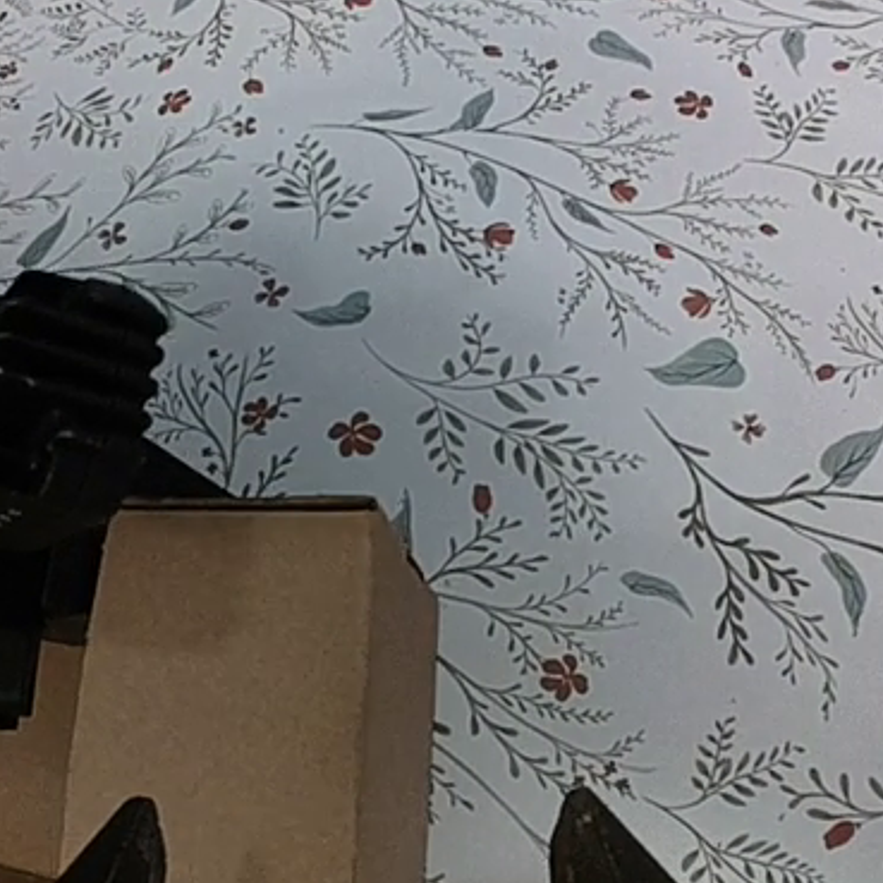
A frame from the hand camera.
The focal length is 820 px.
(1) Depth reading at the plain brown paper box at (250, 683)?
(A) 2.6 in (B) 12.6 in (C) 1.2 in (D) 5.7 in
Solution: D
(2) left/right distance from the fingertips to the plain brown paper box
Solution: Left by 0.7 in
